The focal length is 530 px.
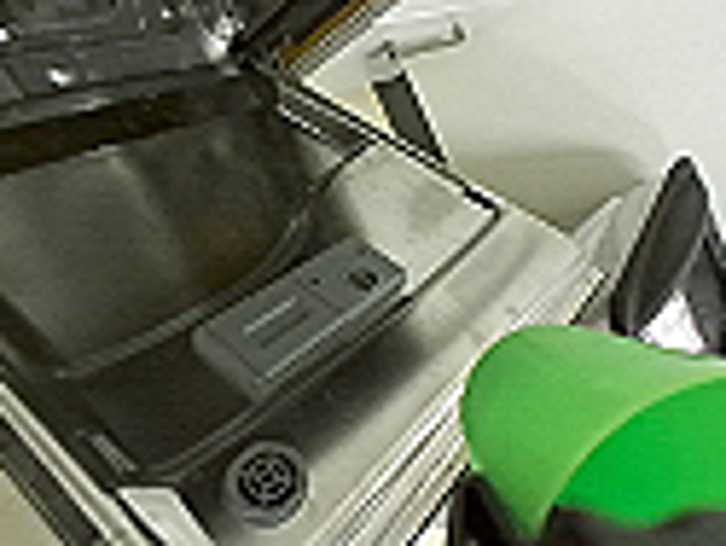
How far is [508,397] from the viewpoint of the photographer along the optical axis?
0.178 metres

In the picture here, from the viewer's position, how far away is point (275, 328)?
0.458 meters

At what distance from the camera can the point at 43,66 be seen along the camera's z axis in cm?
70.3

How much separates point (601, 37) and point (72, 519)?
115.6cm

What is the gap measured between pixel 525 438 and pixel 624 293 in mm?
571

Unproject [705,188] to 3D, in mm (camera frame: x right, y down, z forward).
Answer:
(593, -146, 872)

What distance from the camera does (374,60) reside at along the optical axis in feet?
3.390

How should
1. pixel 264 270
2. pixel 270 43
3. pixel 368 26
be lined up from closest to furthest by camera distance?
pixel 264 270 < pixel 368 26 < pixel 270 43

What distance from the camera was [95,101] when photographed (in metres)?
0.715

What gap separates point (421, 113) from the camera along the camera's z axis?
4.700 ft

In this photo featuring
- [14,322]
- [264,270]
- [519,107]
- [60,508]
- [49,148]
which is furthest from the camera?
[519,107]

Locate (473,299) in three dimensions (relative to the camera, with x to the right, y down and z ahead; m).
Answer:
(0.112, 0.026, 0.527)

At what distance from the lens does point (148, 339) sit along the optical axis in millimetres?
462

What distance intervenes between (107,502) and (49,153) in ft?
1.481

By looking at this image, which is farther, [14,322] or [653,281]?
[653,281]

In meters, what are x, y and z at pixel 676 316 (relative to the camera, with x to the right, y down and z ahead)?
(0.415, 0.058, 0.670)

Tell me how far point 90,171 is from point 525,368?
0.603 m

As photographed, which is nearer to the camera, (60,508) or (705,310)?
(60,508)

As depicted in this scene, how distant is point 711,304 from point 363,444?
84.0cm

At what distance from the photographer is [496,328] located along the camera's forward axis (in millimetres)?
502

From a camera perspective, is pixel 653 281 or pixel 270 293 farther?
pixel 653 281

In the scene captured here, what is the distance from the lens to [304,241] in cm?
60.1

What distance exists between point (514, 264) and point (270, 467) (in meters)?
0.355
